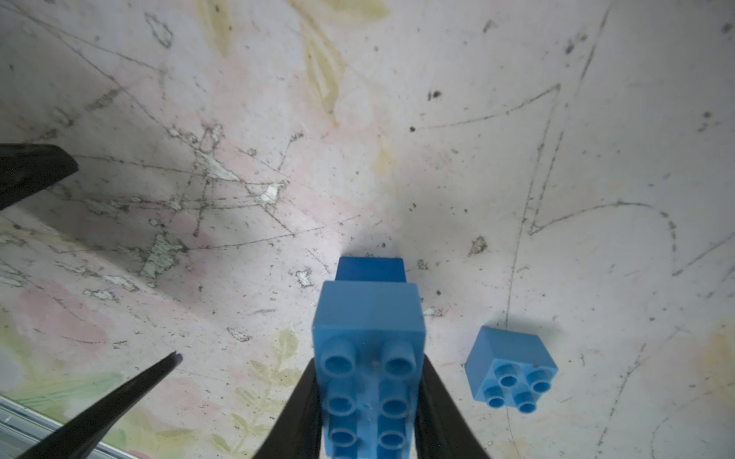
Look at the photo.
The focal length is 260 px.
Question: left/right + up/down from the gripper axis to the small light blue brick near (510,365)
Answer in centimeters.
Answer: right by 7.2 cm; down by 2.7 cm

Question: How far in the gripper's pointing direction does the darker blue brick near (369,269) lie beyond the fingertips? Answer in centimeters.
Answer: roughly 3.6 cm

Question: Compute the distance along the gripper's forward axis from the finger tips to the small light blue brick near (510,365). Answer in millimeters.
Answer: roughly 23 mm

